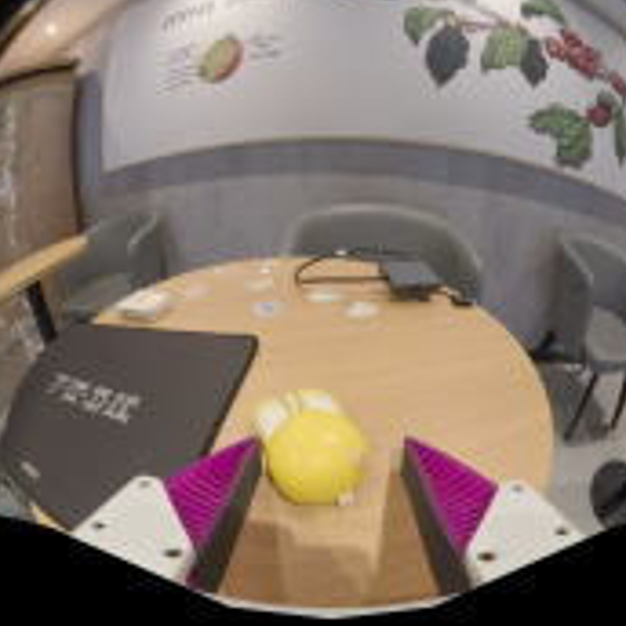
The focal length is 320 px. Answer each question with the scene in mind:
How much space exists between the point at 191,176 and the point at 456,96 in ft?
4.09

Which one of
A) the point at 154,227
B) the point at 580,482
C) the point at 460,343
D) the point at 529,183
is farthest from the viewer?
the point at 154,227

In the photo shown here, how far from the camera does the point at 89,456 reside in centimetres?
17.8

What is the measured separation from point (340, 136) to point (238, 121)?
0.45m

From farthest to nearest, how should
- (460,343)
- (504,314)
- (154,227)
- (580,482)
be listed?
(504,314), (154,227), (580,482), (460,343)

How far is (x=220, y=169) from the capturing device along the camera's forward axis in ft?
4.39

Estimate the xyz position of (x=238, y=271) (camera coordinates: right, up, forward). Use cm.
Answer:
(-12.1, 6.9, 50.6)

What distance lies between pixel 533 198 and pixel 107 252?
218.1cm

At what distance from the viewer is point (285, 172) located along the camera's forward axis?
1299 mm

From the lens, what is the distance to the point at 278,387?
26.1 cm

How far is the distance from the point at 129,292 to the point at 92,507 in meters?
1.41

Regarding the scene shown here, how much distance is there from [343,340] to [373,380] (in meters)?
0.07

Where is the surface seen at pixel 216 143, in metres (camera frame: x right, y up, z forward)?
(-0.445, 0.770, 1.251)

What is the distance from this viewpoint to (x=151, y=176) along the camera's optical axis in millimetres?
1407

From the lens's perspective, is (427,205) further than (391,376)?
Yes

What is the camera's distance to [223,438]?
0.695ft

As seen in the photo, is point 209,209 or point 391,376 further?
point 209,209

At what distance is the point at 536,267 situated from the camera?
125.9 centimetres

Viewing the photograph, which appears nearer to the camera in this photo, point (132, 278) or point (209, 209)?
point (132, 278)

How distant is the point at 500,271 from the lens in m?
1.32

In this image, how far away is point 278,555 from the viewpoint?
0.13 meters

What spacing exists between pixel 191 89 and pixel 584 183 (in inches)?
73.93

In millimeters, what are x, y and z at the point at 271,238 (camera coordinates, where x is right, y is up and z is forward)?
(-200, 354, 1474)
